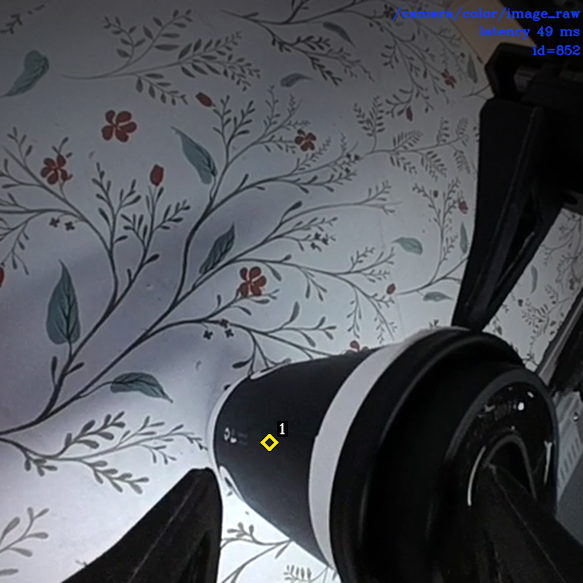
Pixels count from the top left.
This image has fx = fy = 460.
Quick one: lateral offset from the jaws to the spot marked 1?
24 millimetres left.

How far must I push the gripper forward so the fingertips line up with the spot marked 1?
31 millimetres.

